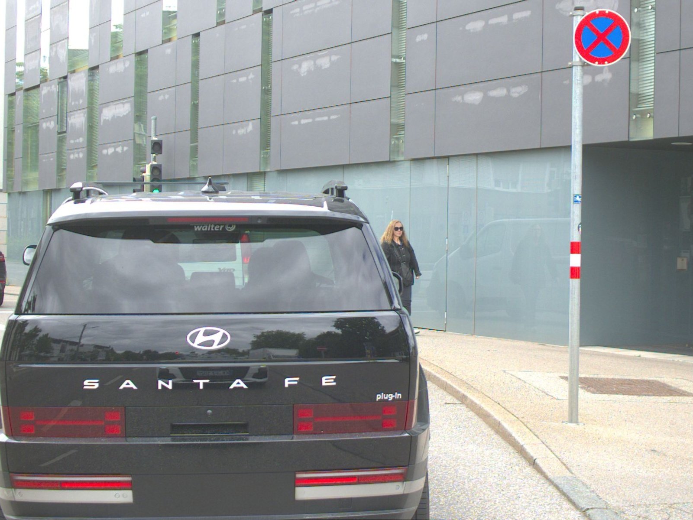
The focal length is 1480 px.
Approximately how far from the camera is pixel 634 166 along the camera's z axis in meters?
20.8

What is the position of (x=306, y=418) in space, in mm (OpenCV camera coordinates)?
(-156, 604, 5703)

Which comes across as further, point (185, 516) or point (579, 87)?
point (579, 87)

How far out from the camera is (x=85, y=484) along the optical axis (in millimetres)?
5654

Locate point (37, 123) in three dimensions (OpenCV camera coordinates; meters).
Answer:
(-9.89, -4.34, 47.28)

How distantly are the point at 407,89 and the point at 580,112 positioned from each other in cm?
526

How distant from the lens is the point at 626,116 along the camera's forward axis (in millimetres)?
19437

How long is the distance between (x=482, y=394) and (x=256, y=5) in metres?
19.0

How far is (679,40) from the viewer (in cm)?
1850

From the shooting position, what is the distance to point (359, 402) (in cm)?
573

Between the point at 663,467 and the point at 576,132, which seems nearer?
the point at 663,467

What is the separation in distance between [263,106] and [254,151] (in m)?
0.95

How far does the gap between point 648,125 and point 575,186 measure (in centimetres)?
186

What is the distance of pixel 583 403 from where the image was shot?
502 inches

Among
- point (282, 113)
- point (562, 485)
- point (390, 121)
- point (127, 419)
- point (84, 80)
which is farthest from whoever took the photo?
point (84, 80)

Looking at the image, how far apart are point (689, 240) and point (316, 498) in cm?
1648

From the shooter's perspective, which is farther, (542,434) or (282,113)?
(282,113)

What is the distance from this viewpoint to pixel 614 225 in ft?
68.0

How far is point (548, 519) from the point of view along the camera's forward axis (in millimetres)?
8056

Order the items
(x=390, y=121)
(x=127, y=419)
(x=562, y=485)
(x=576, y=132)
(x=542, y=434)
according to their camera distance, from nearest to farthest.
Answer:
1. (x=127, y=419)
2. (x=562, y=485)
3. (x=542, y=434)
4. (x=576, y=132)
5. (x=390, y=121)

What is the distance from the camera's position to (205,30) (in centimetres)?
3350

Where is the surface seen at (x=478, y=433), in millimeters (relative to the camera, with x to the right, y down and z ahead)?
(1005, 1312, 11297)

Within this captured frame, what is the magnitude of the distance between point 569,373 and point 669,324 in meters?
6.07
